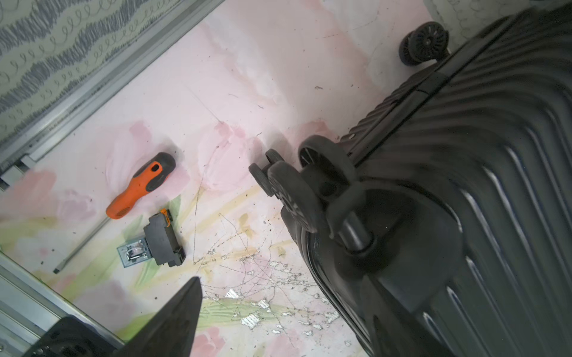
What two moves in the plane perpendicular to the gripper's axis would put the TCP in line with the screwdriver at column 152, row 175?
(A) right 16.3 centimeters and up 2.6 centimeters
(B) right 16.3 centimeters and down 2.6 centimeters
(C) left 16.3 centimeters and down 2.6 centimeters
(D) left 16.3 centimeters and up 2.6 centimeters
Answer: (C) left 16.3 centimeters and down 2.6 centimeters
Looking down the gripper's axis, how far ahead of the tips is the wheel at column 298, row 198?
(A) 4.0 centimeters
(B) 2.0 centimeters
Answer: (A) 4.0 centimeters
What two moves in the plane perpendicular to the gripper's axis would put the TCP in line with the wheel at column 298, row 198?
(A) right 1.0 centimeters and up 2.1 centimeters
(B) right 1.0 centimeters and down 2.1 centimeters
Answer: (A) right 1.0 centimeters and up 2.1 centimeters
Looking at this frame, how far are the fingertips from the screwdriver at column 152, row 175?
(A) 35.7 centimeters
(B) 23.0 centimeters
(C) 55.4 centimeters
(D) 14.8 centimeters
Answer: (B) 23.0 centimeters
